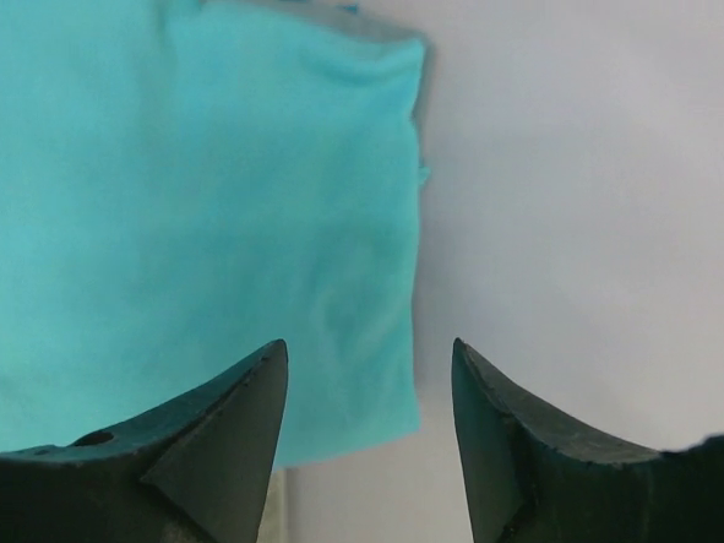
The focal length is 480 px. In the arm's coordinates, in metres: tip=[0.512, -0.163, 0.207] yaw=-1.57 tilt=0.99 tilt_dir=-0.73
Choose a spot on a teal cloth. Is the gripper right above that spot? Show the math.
Teal cloth: at (201, 168)
Where the gripper would land: (223, 302)
Error right in the picture: about -0.003 m
Error up in the picture: about 0.059 m
Picture right, in the arm's axes = (cos(yaw), sin(yaw)) = (cos(-1.57), sin(-1.57)) = (0.001, -1.000)
Picture up, in the arm's axes = (-sin(yaw), cos(yaw)) = (1.000, 0.001)
Move = error right * picture right + error up * picture up = -0.003 * (0.001, -1.000) + 0.059 * (1.000, 0.001) = (0.059, 0.003) m
New position = tip + move = (0.512, -0.163) + (0.059, 0.003) = (0.571, -0.160) m
Length of the move = sqrt(0.059^2 + 0.003^2) = 0.059 m
Lined up (within 0.02 m)? 0.059 >= 0.02, so no
